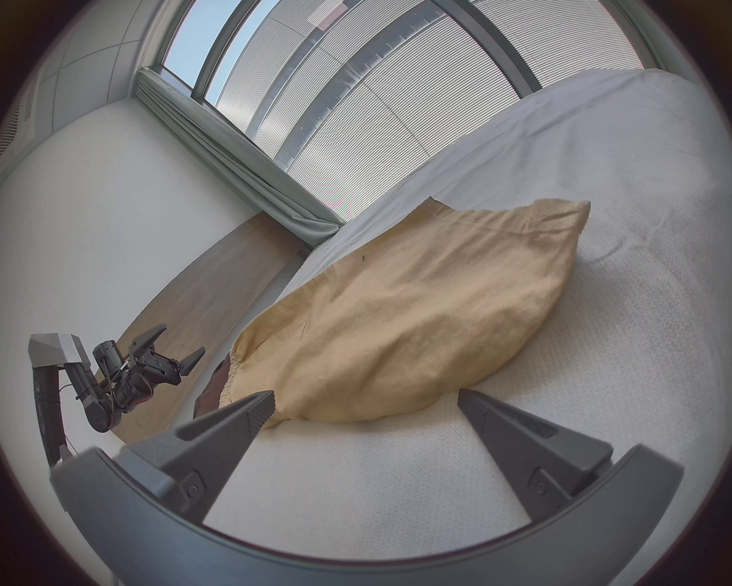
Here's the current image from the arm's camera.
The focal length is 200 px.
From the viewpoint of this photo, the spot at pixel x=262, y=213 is 120.6 centimeters away.
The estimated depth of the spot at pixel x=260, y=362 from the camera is 28.9 centimeters.
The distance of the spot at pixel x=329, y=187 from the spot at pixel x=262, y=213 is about 50.5 centimeters.
